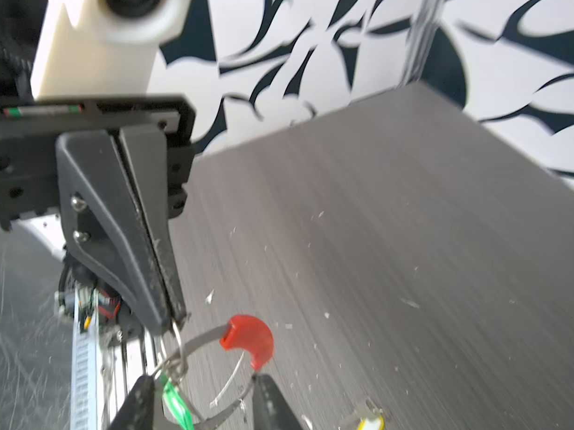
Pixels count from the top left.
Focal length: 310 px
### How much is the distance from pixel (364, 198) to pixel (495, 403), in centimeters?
Somewhere around 31.3 cm.

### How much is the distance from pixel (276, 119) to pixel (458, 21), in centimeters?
Somewhere around 40.1 cm.

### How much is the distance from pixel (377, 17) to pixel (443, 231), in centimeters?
Somewhere around 46.0 cm.

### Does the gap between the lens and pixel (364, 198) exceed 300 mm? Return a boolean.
true

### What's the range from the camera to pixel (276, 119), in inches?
Roughly 31.9 in from the viewpoint.

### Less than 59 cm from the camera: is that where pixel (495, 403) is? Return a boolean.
true

